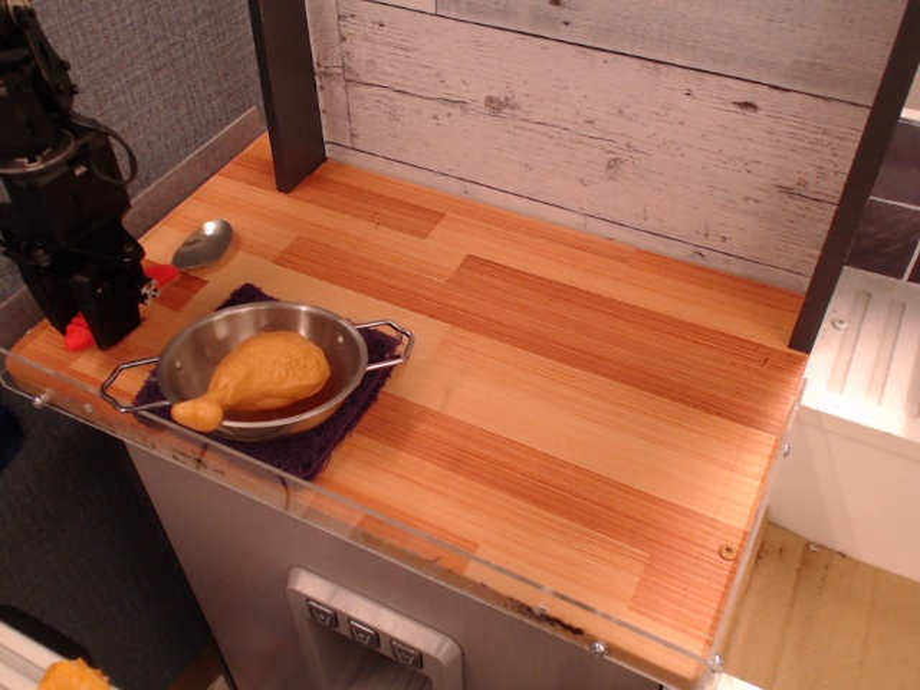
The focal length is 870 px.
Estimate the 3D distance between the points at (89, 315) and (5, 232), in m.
0.07
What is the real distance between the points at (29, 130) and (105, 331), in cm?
10.7
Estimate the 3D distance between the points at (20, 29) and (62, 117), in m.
0.05
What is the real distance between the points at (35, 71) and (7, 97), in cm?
2.1
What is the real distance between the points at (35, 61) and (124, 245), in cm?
8.9
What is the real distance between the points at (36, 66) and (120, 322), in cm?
13.9
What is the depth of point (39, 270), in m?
0.44
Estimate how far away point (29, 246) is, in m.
0.44
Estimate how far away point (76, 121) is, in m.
0.42
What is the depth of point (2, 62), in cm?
38.9
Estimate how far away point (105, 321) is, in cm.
44.0
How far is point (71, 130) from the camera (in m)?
0.41
